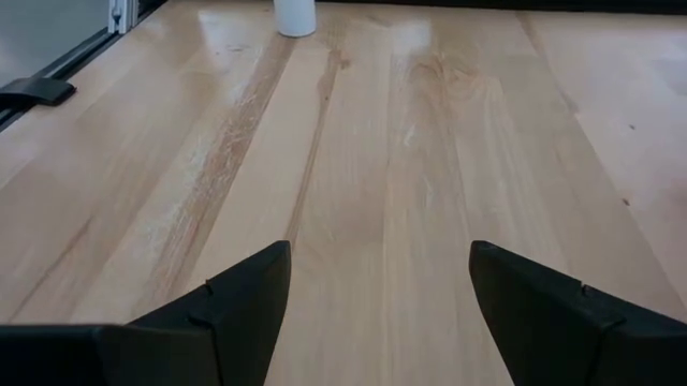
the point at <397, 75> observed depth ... 303 millimetres
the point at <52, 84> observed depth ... 282 millimetres
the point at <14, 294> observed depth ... 164 millimetres
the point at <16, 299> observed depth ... 162 millimetres
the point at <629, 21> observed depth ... 378 millimetres
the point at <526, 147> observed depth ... 237 millimetres
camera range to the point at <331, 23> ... 380 millimetres
